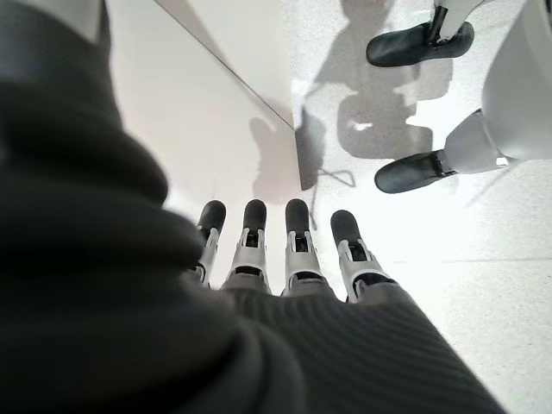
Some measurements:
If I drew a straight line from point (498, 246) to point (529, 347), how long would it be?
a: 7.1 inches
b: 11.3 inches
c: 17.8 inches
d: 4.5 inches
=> a: 7.1 inches
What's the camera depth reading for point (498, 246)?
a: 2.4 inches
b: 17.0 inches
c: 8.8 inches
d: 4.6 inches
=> b: 17.0 inches
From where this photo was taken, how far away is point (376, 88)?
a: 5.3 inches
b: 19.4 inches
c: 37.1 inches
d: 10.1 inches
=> b: 19.4 inches
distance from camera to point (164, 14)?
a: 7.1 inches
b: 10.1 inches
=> a: 7.1 inches
